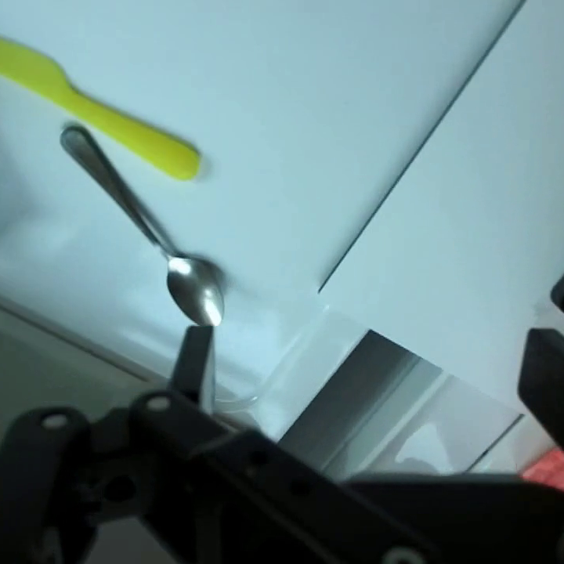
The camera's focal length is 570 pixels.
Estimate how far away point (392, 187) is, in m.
0.383
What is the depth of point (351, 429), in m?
0.489
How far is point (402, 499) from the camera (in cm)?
9.1
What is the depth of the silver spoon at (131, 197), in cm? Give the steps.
True size ≈ 16.3 cm
Edge pixels: (80, 126), (221, 321)
Size in pixels = sqrt((221 - 80)^2 + (321 - 126)^2) = 241 px
Depth = focal length * true size / size in pixels = 570 * 16.3 / 241 = 38.6 cm
